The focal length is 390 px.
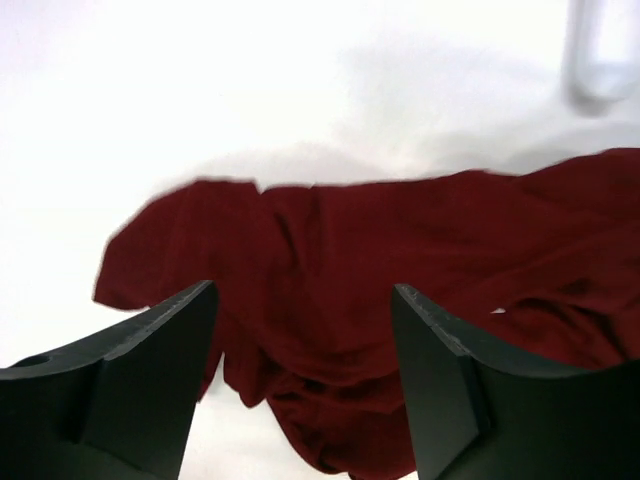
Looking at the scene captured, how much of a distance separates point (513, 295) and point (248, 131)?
0.656 feet

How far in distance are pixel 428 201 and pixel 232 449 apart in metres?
0.225

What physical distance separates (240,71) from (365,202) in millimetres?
119

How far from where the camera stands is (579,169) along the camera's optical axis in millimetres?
237

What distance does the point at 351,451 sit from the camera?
27.5 cm

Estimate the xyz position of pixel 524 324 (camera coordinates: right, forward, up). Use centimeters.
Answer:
(13.8, 25.7, -5.2)

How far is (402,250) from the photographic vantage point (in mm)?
235

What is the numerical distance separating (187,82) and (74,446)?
23.6cm

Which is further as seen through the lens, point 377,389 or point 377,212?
point 377,389

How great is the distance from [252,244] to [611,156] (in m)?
0.221

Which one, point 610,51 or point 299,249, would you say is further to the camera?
point 610,51

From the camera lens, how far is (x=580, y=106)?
276 millimetres

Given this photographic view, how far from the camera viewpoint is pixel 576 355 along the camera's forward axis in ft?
0.829

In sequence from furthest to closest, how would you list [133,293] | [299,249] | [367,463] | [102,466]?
[367,463] > [133,293] > [299,249] > [102,466]

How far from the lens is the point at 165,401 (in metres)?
0.101

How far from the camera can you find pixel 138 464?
0.289ft

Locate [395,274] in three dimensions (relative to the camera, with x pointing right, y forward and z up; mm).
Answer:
(48, 235, -17)

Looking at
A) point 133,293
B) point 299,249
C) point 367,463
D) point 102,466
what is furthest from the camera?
point 367,463

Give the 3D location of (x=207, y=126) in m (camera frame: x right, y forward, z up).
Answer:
(-0.071, 0.255, 0.078)

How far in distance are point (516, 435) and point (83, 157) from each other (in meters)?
0.279

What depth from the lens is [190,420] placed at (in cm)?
12.1

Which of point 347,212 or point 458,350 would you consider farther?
point 347,212

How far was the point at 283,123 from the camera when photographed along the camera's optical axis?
26.0cm
